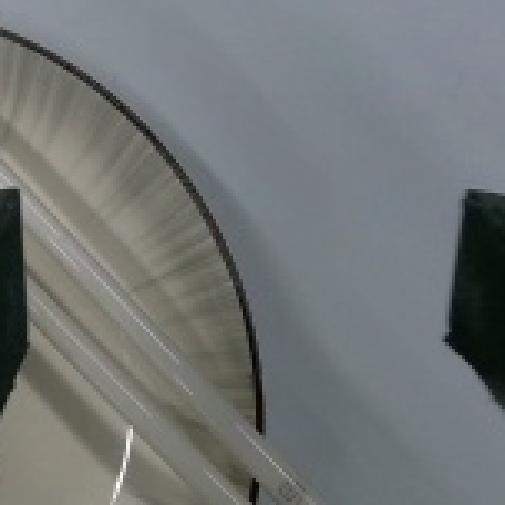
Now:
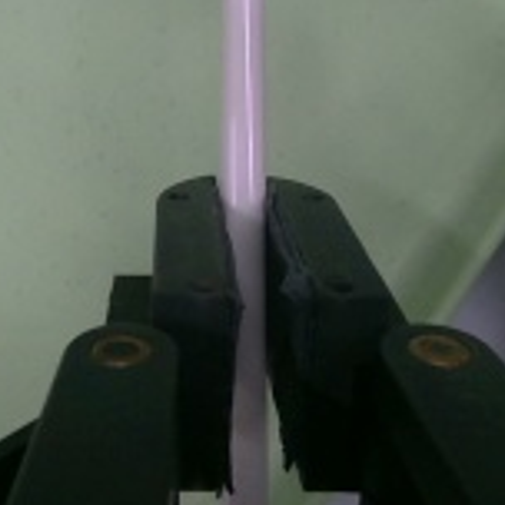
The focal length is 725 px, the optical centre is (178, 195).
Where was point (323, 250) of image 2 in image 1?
on the gripper
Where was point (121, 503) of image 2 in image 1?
on the gripper
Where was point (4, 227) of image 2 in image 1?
out of view
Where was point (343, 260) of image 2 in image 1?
on the gripper
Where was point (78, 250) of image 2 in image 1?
out of view
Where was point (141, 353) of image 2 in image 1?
on the gripper
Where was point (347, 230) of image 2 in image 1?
on the gripper
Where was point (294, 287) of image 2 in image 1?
on the gripper
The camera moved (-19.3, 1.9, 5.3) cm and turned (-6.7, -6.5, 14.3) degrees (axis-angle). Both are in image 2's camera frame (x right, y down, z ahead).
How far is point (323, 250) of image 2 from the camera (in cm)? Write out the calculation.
In image 1: it moves with the camera, so can't triangulate
Depth by eye ≈ 8.1 cm
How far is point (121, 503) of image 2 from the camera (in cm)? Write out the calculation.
In image 1: it moves with the camera, so can't triangulate
Depth by eye ≈ 5.1 cm
